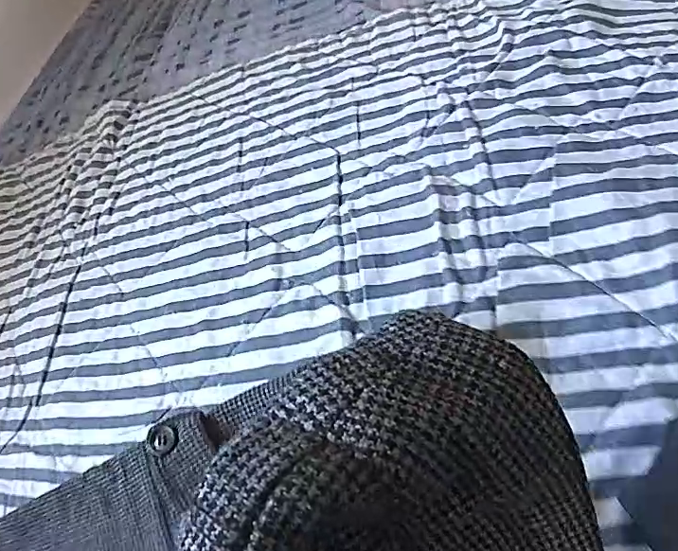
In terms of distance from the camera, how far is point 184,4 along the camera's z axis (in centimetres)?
86.2

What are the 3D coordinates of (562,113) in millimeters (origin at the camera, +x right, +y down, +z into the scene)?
(153, -115, 366)

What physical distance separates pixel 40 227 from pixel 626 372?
572 mm

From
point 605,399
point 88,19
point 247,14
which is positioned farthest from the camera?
point 88,19

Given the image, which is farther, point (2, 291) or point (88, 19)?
point (88, 19)

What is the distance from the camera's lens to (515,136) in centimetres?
36.6

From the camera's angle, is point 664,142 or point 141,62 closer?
point 664,142

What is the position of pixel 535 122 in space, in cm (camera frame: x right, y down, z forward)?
(13.3, -10.6, 36.9)

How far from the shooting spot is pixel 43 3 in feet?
3.441

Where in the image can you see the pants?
[422, 469]

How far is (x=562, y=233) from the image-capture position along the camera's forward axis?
31.0 centimetres

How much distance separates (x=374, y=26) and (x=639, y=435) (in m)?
0.451

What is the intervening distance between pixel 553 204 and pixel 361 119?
18.0cm

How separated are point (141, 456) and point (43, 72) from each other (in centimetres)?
99.3

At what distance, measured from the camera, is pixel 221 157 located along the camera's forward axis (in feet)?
1.608

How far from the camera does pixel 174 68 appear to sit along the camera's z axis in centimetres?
69.6

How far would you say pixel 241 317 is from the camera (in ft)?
1.190

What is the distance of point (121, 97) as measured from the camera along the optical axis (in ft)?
2.350
